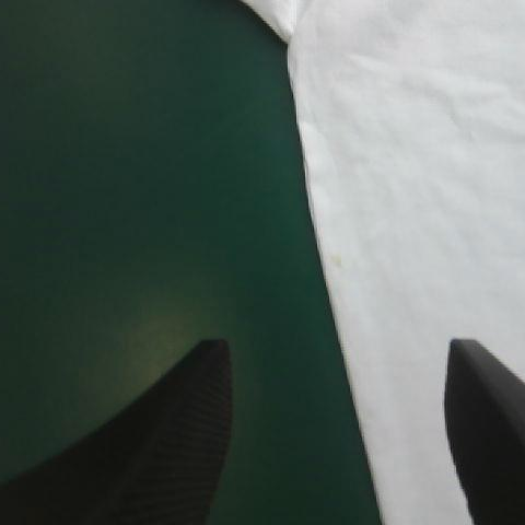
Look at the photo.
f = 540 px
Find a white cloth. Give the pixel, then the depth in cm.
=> <505, 164>, 24 cm
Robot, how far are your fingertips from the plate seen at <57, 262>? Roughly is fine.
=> There isn't a plate in this view.
